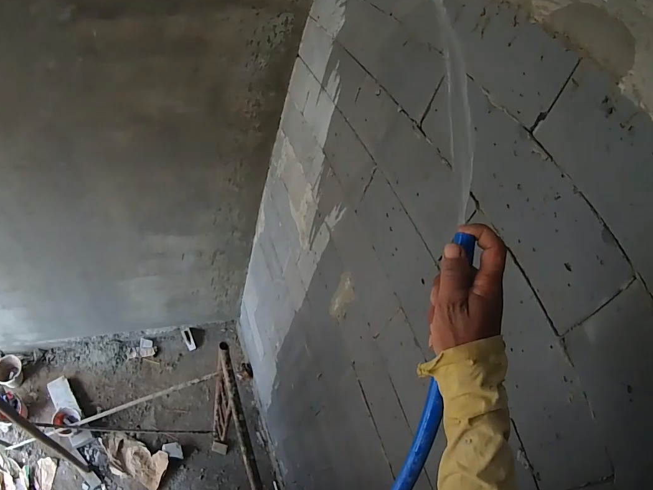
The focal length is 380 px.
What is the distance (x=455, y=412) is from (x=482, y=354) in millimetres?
58

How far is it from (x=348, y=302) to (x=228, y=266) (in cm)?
142.6

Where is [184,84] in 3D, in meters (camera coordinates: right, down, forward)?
(-0.615, -0.739, 1.524)

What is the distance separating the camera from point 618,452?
1.455 feet

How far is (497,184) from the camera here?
0.713 metres

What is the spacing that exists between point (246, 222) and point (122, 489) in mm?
2136

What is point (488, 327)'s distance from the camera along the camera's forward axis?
30.5 cm

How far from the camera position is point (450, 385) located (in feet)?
1.004

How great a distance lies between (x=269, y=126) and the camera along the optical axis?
1844mm

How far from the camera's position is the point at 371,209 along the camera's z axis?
1153 mm

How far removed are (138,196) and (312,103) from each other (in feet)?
3.514

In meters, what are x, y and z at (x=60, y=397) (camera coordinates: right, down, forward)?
(-1.975, 1.081, 2.168)

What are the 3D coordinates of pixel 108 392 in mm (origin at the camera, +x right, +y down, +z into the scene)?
(-1722, 1123, 2492)

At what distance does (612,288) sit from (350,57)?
1.045 m

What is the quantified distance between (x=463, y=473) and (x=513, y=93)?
2.194 feet

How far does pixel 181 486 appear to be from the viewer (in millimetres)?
2243

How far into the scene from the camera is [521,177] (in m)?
0.658

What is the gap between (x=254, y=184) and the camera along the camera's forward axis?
2.117 m
